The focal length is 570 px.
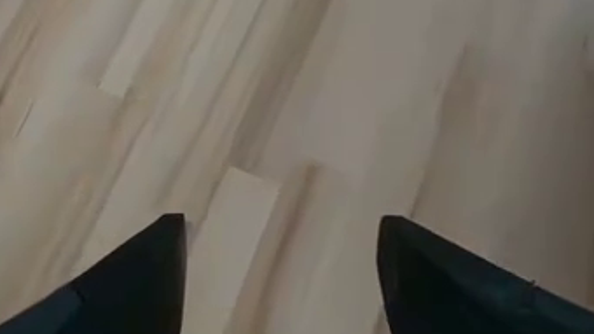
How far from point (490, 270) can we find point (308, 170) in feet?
1.118

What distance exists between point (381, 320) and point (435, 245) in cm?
32.2

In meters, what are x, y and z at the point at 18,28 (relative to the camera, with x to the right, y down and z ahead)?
(-0.227, -0.112, 0.436)

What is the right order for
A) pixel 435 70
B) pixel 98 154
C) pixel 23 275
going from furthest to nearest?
1. pixel 435 70
2. pixel 98 154
3. pixel 23 275

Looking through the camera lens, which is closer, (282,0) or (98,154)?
(98,154)

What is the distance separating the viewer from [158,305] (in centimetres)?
7.8

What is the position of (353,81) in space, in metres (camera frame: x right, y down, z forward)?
(0.043, -0.067, 0.448)

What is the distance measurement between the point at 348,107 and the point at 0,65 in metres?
0.277

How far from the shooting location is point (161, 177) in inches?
16.27

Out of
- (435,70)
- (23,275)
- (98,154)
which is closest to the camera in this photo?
(23,275)

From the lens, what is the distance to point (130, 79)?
0.432 meters

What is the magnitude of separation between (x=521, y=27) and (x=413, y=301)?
434 mm

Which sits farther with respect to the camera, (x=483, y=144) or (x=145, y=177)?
(x=483, y=144)

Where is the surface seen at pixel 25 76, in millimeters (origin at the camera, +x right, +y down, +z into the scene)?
(-215, -72, 426)

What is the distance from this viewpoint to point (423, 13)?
0.469 m

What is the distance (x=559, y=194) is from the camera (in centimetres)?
43.5

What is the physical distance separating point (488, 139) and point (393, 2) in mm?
133

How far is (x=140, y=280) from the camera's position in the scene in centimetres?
7.5

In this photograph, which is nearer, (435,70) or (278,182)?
(278,182)

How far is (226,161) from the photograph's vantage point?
42.1 centimetres

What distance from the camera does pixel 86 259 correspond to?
1.287 feet

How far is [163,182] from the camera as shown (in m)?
0.413

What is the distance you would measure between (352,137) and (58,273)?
236 millimetres
